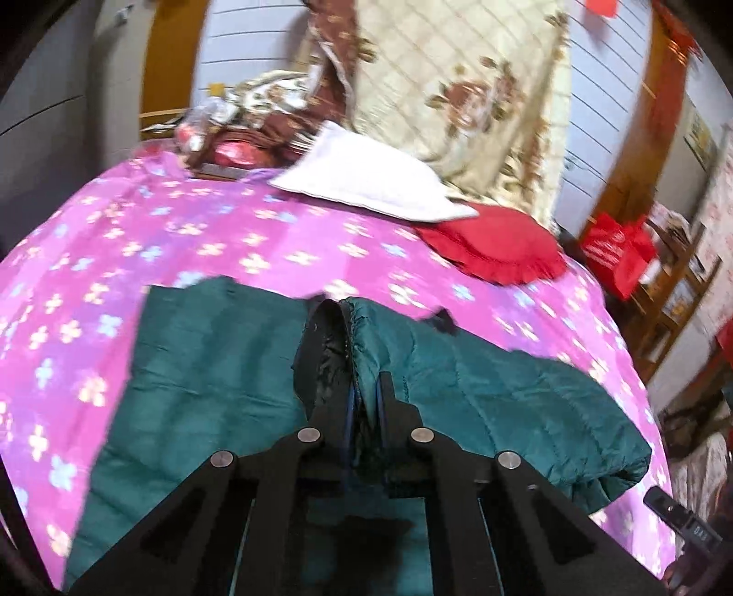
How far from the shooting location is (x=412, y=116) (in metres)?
0.724

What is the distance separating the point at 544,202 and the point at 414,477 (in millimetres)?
916

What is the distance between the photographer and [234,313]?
0.809ft

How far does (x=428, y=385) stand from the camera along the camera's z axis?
21.6 centimetres

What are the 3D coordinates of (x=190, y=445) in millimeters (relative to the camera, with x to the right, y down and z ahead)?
(-122, 95, 150)

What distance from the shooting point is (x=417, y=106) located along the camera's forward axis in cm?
69.8

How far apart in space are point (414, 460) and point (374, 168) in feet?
2.008

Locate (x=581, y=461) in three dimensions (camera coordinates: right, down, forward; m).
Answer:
(0.194, 0.139, 0.172)

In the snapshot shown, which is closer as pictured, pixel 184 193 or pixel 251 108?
pixel 184 193

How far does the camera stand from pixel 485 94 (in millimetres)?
595

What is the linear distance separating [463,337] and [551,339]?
247 mm

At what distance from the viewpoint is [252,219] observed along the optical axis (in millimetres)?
460

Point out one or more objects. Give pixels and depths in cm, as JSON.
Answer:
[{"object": "green puffer jacket", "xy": [206, 376], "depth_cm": 19.2}]

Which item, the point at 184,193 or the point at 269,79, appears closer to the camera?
the point at 184,193

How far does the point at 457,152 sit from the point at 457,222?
38.4cm

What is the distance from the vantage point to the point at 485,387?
0.233 meters

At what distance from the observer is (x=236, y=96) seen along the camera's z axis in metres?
0.616
